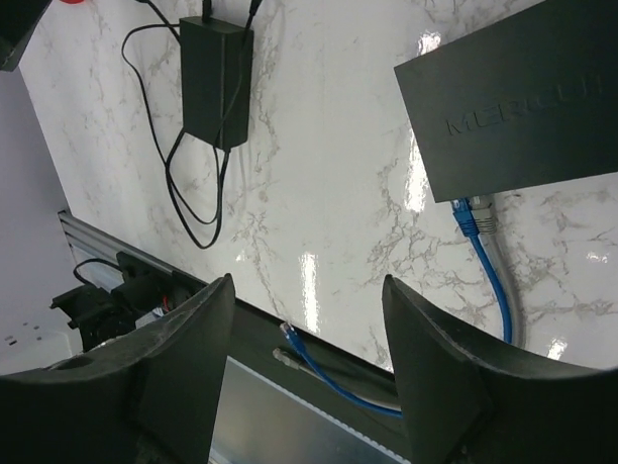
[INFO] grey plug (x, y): (x=485, y=208)
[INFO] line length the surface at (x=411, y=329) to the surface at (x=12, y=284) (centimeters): 91.2
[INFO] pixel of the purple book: Not in this picture.
